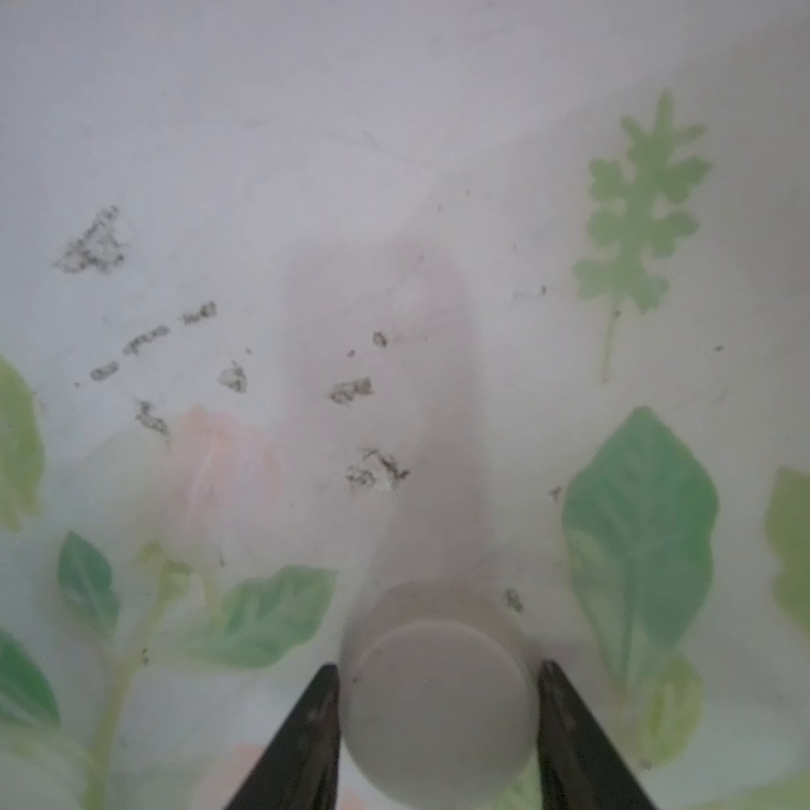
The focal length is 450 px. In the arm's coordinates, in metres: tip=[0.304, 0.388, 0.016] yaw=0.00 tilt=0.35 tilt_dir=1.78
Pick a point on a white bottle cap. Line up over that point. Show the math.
White bottle cap: at (435, 709)
Spot straight below the gripper: (440, 682)
Gap right in the picture ≈ 0.000 m
Gap up in the picture ≈ 0.003 m
Picture right, in the arm's axes = (cos(yaw), sin(yaw)) = (cos(0.00), sin(0.00)) = (1.000, 0.000)
Picture up, in the arm's axes = (-sin(yaw), cos(yaw)) = (0.000, 1.000)
Move = gap right × picture right + gap up × picture up = 0.000 × (1.000, 0.000) + 0.003 × (0.000, 1.000) = (0.000, 0.003) m
New position = tip + move = (0.304, 0.388) + (0.000, 0.003) = (0.304, 0.391) m
Distance to move = √(0.000² + 0.003²) = 0.003 m
Lined up to begin with (within 0.02 m)? 0.003 < 0.02, so yes
